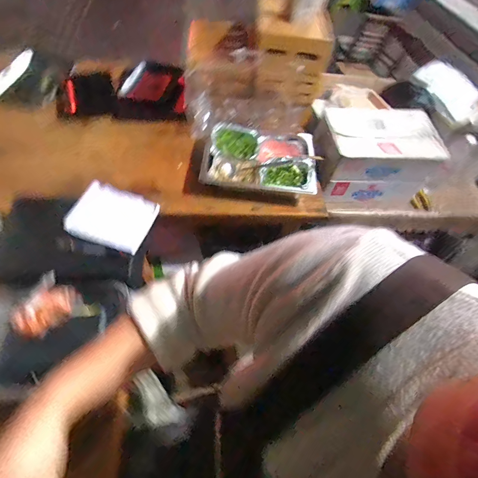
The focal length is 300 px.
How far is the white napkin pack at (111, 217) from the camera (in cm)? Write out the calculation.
Endpoints: (71, 207), (148, 234)
Real size ≈ 18.7 cm
Apparent size = √((148 - 71)² + (234 - 207)²) = 82 px
Distance from the camera = focal length × real size / apparent size = 300 × 18.7 / 82 = 68.4 cm
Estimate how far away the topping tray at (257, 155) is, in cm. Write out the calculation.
Endpoints: (203, 152), (315, 167)
Real size ≈ 33.8 cm
Apparent size = √((315 - 203)² + (167 - 152)²) = 113 px
Distance from the camera = focal length × real size / apparent size = 300 × 33.8 / 113 = 89.7 cm
